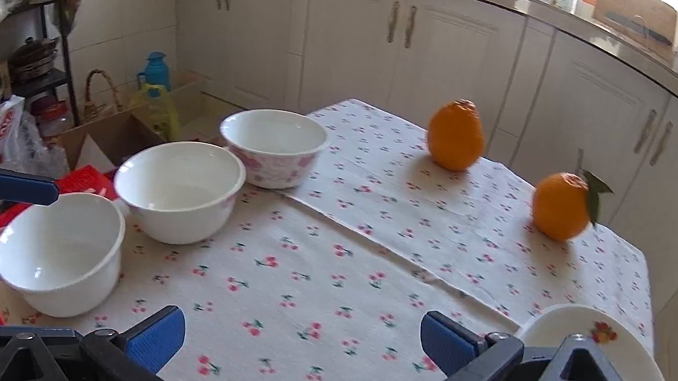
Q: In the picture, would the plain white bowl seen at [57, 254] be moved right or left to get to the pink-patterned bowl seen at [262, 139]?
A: Right.
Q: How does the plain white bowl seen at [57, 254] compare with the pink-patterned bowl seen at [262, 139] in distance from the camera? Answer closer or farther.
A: Closer.
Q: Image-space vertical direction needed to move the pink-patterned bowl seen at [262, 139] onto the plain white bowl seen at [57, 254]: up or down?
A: Down.
